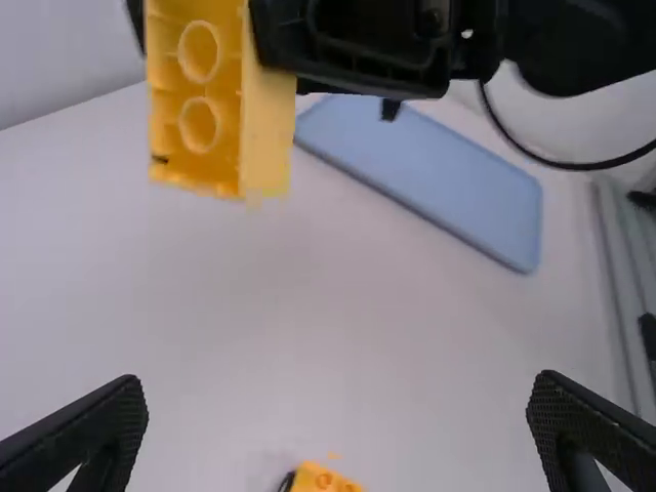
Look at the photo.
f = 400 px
### What's the range from the camera to the yellow block at (x=200, y=101)? Report lengths in centimeters. A rough figure will do. Leave out the unit.
9

### What's the z-distance of the point at (x=402, y=321) from the camera? Report lengths in centimeters. A rough figure will do. Leave out the unit.
38

### I'd like the distance from the camera to the point at (x=449, y=458). Report lengths in centimeters. A rough figure will do. Leave out the unit.
31

### How far away does the point at (x=475, y=125) sit from the point where this was shot? Report lengths in centimeters. A rough figure will do. Leave out the unit.
77

### Would you say the point at (x=416, y=145) is behind the point at (x=562, y=45), depth-wise, from the camera's view? (Y/N)
Y.

### Tell me how far into the scene the point at (x=614, y=332) sits, measured from the camera. Report lengths in centimeters. A rough figure will do. Leave out the unit.
49

